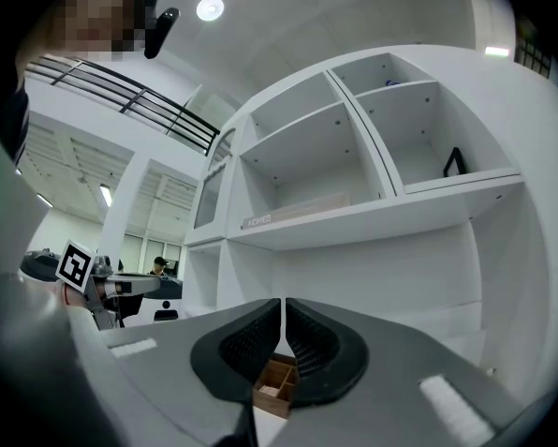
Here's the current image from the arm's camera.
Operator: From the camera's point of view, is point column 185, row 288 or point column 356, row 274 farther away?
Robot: point column 185, row 288
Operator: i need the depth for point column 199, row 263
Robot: 559 millimeters
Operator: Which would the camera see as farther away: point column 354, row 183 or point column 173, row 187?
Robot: point column 173, row 187
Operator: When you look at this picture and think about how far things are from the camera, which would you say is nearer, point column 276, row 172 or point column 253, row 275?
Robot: point column 253, row 275
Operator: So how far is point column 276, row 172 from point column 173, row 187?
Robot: 2608 millimeters
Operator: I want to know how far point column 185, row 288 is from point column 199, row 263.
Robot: 118 millimeters
